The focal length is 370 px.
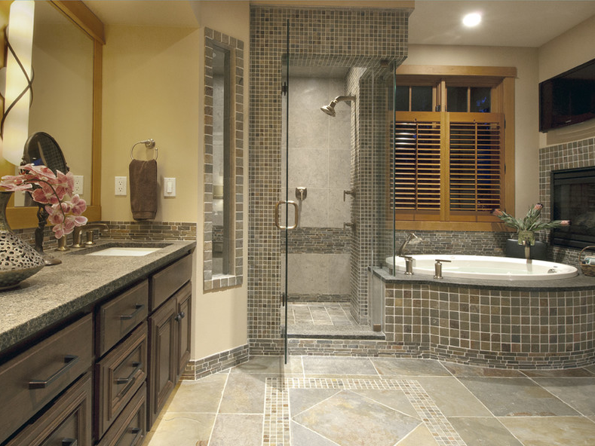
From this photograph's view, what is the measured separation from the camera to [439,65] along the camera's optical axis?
364 centimetres

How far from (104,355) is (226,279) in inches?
51.1

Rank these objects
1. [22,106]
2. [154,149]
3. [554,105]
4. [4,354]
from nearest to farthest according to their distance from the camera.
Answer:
[4,354]
[22,106]
[154,149]
[554,105]

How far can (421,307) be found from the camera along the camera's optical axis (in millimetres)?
2623

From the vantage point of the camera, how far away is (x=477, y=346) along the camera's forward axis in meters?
2.51

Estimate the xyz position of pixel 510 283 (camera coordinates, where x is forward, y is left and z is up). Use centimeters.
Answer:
(250, -140, -40)

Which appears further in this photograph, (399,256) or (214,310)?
(399,256)

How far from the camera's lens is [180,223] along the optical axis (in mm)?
2283

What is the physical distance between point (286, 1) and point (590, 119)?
8.36 feet

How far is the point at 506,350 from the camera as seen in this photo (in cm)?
249

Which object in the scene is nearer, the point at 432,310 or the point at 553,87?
the point at 432,310

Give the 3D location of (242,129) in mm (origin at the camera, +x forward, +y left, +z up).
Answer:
(2489, 369, 621)

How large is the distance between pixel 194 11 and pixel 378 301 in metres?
2.24

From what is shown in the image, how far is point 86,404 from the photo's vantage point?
1010 millimetres

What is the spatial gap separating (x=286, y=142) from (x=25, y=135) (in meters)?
1.28

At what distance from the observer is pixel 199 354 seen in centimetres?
230

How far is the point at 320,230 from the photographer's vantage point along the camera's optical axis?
405 cm

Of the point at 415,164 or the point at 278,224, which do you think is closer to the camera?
the point at 278,224

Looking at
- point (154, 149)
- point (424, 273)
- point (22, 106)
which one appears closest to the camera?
point (22, 106)

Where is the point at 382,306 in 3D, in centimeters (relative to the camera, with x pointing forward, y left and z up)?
(269, -61, -59)

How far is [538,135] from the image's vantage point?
12.1 ft

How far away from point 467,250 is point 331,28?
2369mm

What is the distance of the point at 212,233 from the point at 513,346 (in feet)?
6.84
